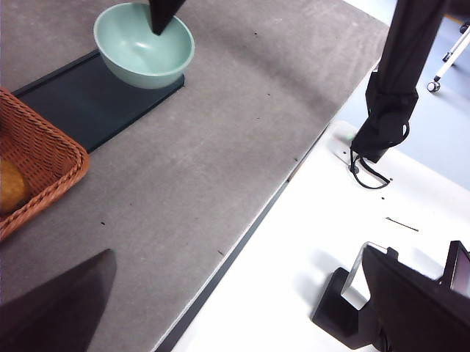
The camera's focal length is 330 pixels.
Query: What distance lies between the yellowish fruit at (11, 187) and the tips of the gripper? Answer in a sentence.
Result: Distance from the claw tips to the yellowish fruit at (11, 187) is estimated at 0.370 m.
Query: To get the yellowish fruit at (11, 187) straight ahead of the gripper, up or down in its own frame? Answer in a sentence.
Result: To aim directly at the yellowish fruit at (11, 187), the end effector must shift, in its own frame, down.
